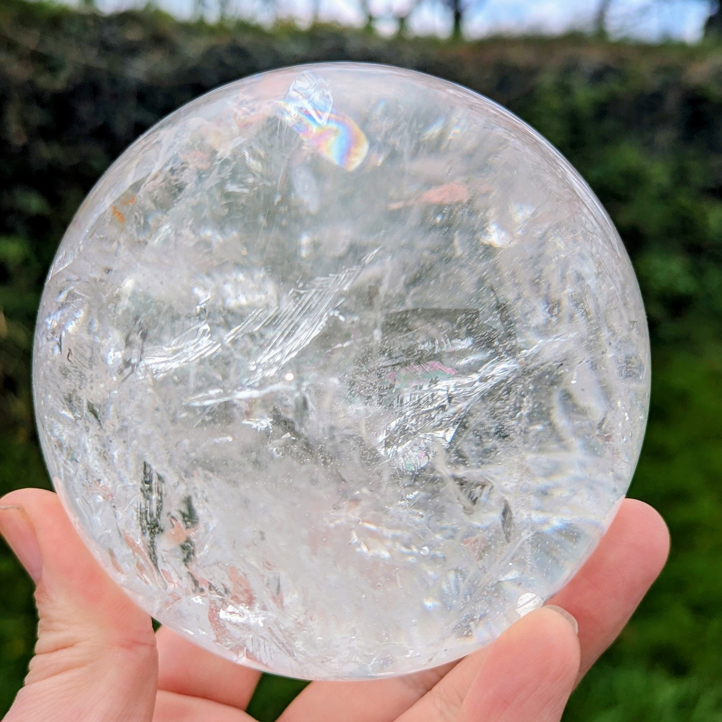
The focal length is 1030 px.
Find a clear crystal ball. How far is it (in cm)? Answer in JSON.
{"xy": [342, 371], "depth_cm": 16.2}
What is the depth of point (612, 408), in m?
0.173
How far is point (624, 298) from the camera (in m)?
0.179
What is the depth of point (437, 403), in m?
0.163
